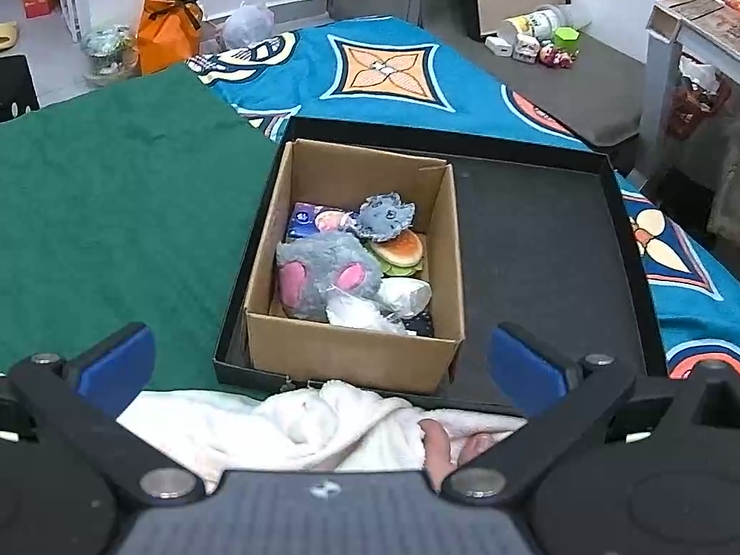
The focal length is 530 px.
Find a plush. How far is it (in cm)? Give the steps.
Position in the image: (316, 264)
Endpoints: (278, 289), (377, 262)
Apparent size = sqrt((377 - 278)**2 + (289 - 262)**2) = 103 px
Physical size ~ 8.5 cm
Depth = focal length * physical size / apparent size = 530 * 8.5 / 103 = 43.7 cm
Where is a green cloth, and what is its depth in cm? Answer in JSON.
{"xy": [87, 215], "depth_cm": 55.4}
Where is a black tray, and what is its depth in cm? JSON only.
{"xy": [550, 257], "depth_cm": 53.8}
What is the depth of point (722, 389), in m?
0.07
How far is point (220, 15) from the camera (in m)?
1.74
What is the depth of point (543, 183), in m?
0.61
